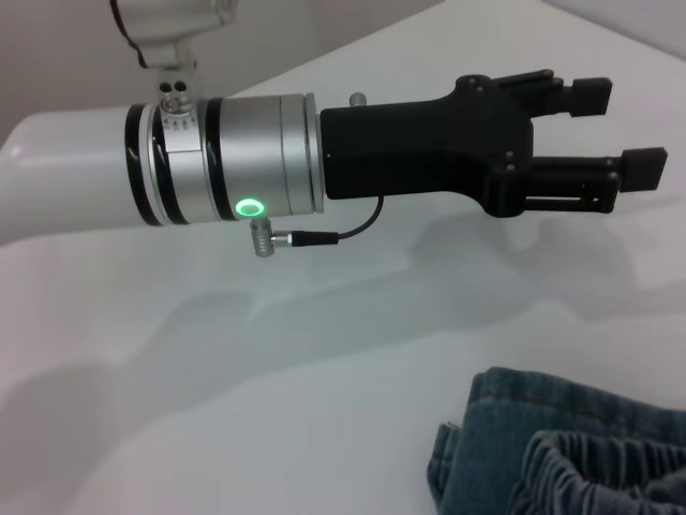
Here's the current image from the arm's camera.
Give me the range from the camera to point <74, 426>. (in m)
0.387
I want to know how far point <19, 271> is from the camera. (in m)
0.519
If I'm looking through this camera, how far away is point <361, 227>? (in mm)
444
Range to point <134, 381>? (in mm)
400
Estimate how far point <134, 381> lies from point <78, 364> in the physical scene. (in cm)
5.1
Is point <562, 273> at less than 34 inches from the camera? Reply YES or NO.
YES
